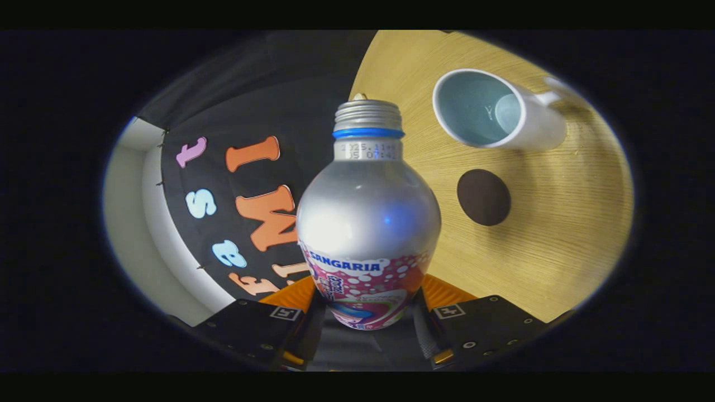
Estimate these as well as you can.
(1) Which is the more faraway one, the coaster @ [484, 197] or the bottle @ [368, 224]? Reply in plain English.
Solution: Farther: the coaster
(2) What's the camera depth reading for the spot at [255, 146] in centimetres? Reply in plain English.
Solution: 58 centimeters, roughly.
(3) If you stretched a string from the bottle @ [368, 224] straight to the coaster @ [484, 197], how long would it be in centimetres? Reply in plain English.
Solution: Roughly 19 centimeters in a straight line.
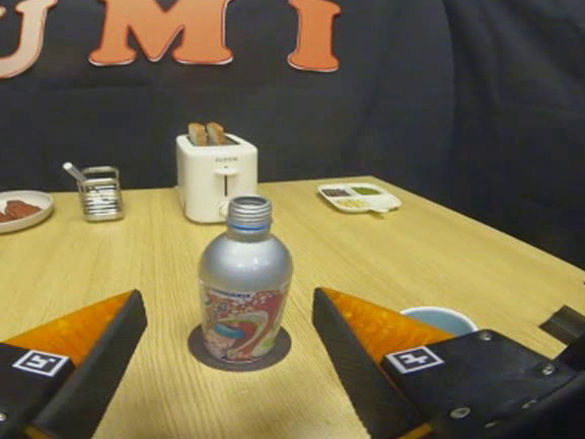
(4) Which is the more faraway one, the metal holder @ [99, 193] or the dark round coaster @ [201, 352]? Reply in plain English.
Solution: Farther: the metal holder
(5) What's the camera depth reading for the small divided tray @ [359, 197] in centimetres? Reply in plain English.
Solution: 69 centimeters, roughly.
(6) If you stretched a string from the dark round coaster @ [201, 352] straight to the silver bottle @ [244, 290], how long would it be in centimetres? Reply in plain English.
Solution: Roughly 11 centimeters in a straight line.
